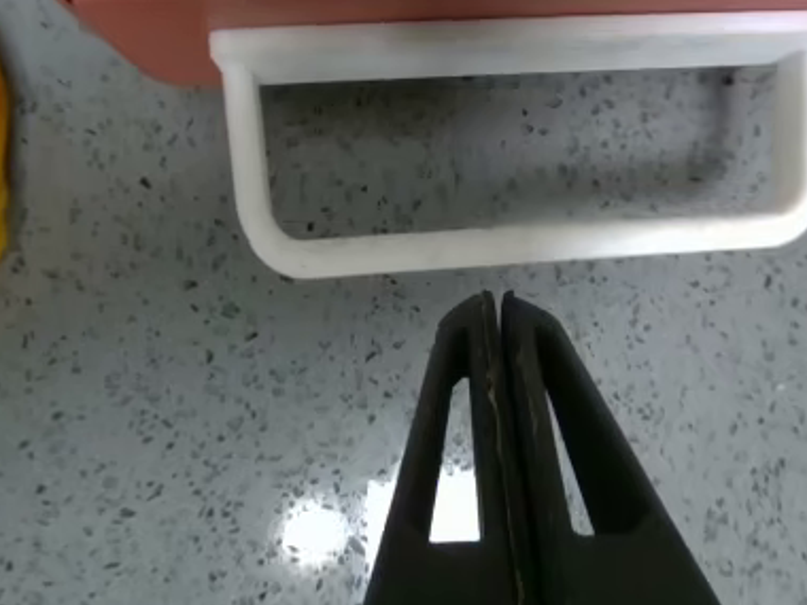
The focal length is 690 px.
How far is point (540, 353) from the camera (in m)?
0.109
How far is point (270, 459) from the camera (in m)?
0.211
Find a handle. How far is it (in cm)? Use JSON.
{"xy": [383, 52], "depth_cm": 14.9}
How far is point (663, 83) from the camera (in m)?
0.210
